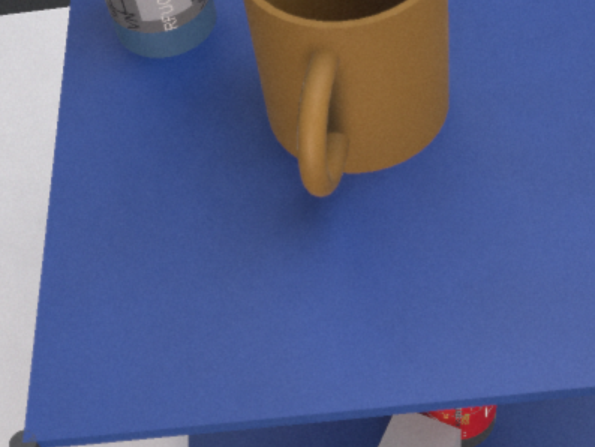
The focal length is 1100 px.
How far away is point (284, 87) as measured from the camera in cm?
40.4

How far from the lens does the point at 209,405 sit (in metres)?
0.38

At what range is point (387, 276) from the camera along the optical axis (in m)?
0.40

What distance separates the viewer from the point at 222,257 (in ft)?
1.36

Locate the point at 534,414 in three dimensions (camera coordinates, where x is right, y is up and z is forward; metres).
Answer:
(0.142, -0.115, 0.656)

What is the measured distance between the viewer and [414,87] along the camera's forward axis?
40.1cm

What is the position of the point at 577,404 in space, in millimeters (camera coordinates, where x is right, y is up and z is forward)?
(168, -109, 656)

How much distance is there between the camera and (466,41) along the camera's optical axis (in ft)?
1.52

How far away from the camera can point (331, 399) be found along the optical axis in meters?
0.37

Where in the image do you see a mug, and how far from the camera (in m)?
[364, 60], 0.380 m

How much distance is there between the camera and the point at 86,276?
0.42 m
